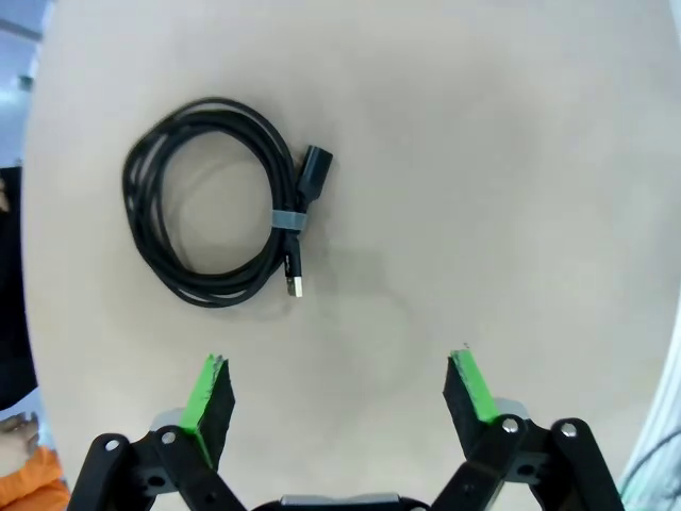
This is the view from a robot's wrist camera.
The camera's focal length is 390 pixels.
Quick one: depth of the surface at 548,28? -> 21.0cm.
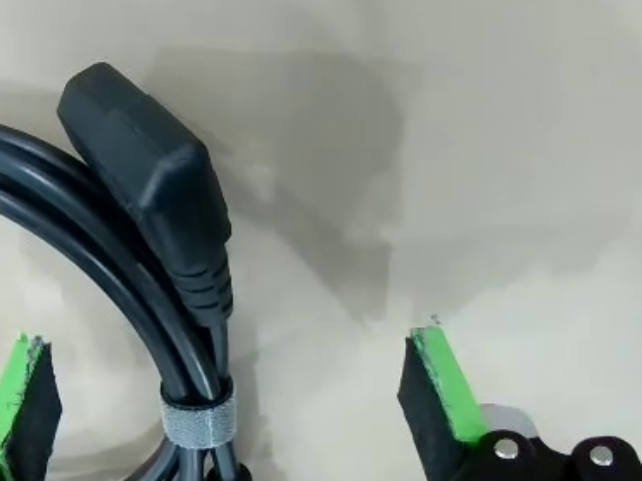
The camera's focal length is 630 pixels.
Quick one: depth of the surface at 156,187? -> 10.1cm.
